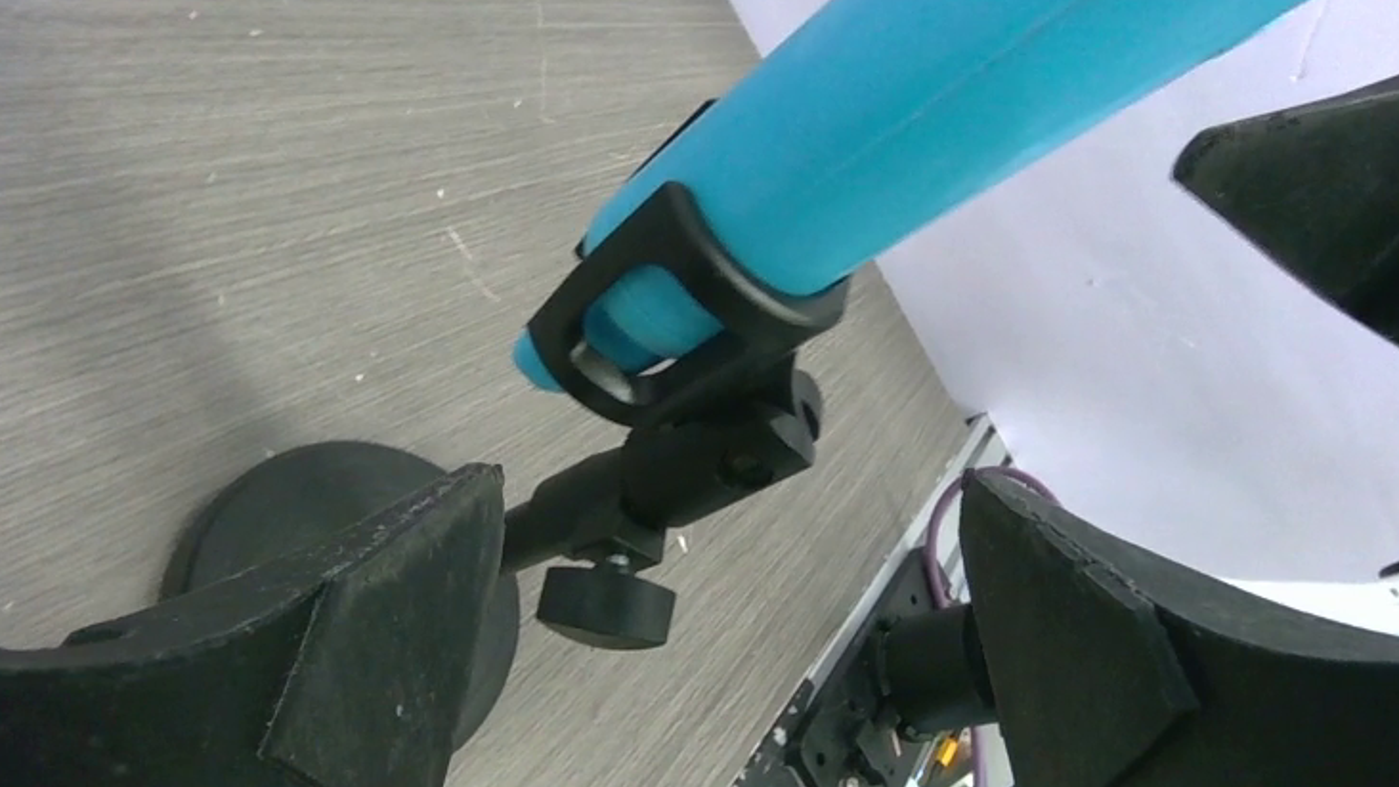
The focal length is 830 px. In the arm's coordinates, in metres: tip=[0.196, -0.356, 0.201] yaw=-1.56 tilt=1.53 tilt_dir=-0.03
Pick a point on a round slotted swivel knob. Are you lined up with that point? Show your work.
Round slotted swivel knob: at (604, 608)
Spot straight below the gripper: (596, 552)
Offset right in the image: about 0.003 m
Offset up in the image: about -0.011 m
Image right, in the arm's axes = (cos(yaw), sin(yaw)) = (cos(-1.56), sin(-1.56)) = (0.011, -1.000)
Image up, in the arm's axes = (-sin(yaw), cos(yaw)) = (1.000, 0.011)
Move = offset right * image right + offset up * image up = 0.003 * (0.011, -1.000) + (-0.011) * (1.000, 0.011) = (-0.011, -0.003) m
Goal = tip + move = (0.196, -0.356) + (-0.011, -0.003) = (0.185, -0.359) m
Length of the move = sqrt((-0.011)^2 + (-0.003)^2) = 0.011 m
Lined up (within 0.02 m)? 0.011 < 0.02, so yes
